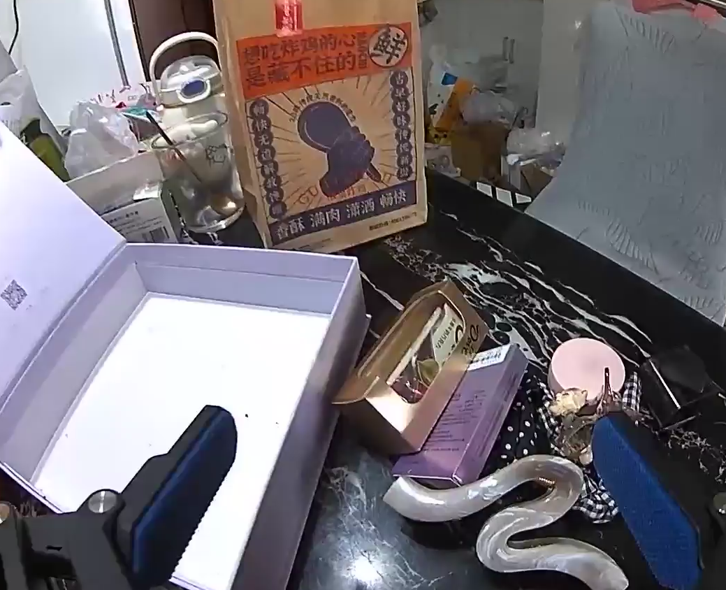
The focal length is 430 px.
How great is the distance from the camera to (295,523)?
201mm

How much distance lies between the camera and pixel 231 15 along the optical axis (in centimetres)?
23.3

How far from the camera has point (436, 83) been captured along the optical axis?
1952 mm

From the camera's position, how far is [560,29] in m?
1.298

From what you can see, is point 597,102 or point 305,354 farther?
point 597,102

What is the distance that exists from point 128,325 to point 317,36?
284 mm

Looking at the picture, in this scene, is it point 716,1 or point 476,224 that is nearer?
point 476,224

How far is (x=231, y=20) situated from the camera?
23.6 cm

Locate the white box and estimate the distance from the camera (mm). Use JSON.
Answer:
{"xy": [216, 372], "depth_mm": 297}

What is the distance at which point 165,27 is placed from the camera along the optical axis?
2873 mm

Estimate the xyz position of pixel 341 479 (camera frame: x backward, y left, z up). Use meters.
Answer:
(-0.232, 0.014, -0.107)

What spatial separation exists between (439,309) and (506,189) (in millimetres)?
1543

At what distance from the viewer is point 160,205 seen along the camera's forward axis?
0.382m

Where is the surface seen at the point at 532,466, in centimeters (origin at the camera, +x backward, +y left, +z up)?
(-17.0, -7.4, -7.8)

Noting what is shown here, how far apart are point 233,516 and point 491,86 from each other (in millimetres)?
2200

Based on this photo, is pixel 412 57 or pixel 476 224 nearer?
pixel 412 57

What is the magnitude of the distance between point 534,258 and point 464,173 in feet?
5.476

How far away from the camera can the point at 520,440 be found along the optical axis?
21.2 cm
